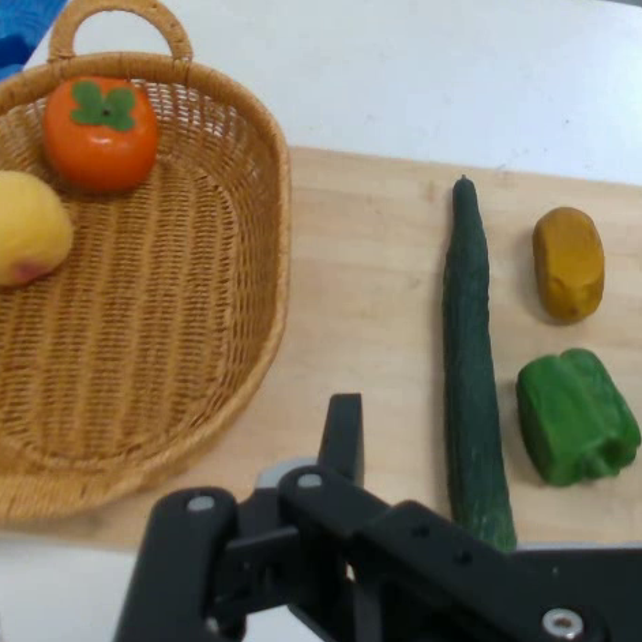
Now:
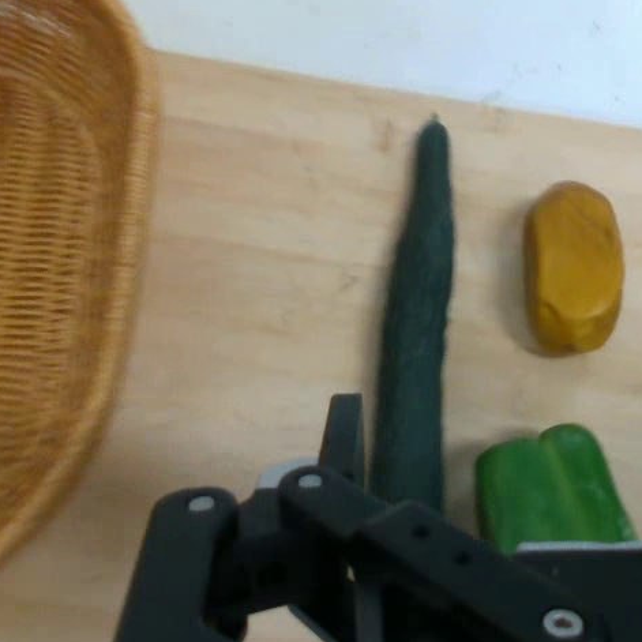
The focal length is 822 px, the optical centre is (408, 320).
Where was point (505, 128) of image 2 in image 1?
[512, 184]
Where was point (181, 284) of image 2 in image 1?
[299, 287]
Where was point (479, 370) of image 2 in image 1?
[510, 335]
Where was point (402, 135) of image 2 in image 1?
[442, 191]
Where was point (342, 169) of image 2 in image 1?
[403, 213]
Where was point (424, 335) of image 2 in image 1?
[474, 304]
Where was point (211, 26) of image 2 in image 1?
[300, 129]
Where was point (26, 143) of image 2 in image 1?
[185, 201]
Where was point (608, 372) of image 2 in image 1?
[600, 334]
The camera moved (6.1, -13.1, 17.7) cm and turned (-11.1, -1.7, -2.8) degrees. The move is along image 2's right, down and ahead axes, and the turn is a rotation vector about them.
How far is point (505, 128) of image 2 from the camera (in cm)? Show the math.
In image 1: (512, 184)
Lens distortion: small
Corrected for the turn = (512, 184) rotated by (11.1, 1.7, 2.8) degrees = (554, 18)
Shift in y = 18 - 128 = -110 px
Pixels from centre = 18 - 320 = -302 px
Depth = (focal length × move down - pixels from centre × move ahead) / shift = (822 × (-13.1) - (-302) × 17.7) / (-110) = (-10768.2 - (-5345.4)) / (-110) = -5422.8 / (-110) = 49.3 cm
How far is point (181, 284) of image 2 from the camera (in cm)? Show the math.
In image 1: (299, 287)
Lens distortion: small
Corrected for the turn = (299, 287) rotated by (11.1, 1.7, 2.8) degrees = (327, 120)
Shift in y = 120 - 284 = -164 px
Pixels from centre = 120 - 320 = -200 px
Depth = (focal length × move down - pixels from centre × move ahead) / shift = (822 × (-13.1) - (-200) × 17.7) / (-164) = (-10768.2 - (-3540)) / (-164) = -7228.2 / (-164) = 44.1 cm
